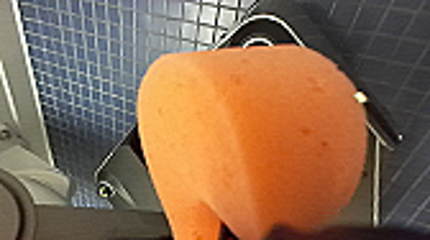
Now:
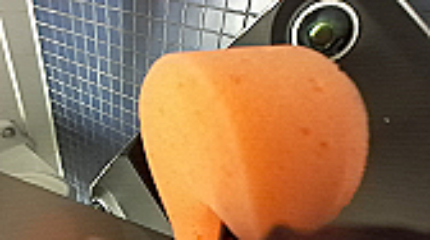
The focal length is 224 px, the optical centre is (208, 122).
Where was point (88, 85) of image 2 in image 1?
[79, 88]
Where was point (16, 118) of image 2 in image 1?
[9, 121]
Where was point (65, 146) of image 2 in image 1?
[57, 145]
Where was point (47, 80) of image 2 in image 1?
[37, 85]
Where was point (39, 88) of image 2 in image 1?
[29, 92]
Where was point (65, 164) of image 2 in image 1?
[57, 161]
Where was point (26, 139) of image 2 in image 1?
[20, 140]
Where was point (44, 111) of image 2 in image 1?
[35, 112]
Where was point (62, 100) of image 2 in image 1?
[53, 103]
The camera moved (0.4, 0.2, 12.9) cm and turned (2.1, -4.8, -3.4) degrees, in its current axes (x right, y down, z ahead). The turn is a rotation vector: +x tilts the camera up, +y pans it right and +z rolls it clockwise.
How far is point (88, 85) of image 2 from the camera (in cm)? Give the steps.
Match in image 1: (79, 88)
Lens distortion: small
With the camera's turn undone = (79, 88) rotated by (-2.1, 4.8, 3.4) degrees = (105, 91)
Shift in x = 105 - 88 = 17 px
Pixels from centre = 105 - 208 = -103 px
Depth = (focal length × move right - pixels from centre × move ahead) / shift = (224 × 0.4 - (-103) × 12.9) / 17 = (89.6 - (-1328.7)) / 17 = 1418.3 / 17 = 83.4 cm
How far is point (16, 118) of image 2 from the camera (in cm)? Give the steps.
Match in image 1: (9, 121)
Lens distortion: small
With the camera's turn undone = (9, 121) rotated by (-2.1, 4.8, 3.4) degrees = (41, 119)
Shift in x = 41 - 16 = 25 px
Pixels from centre = 41 - 208 = -167 px
Depth = (focal length × move right - pixels from centre × move ahead) / shift = (224 × 0.4 - (-167) × 12.9) / 25 = (89.6 - (-2154.3)) / 25 = 2243.9 / 25 = 89.8 cm
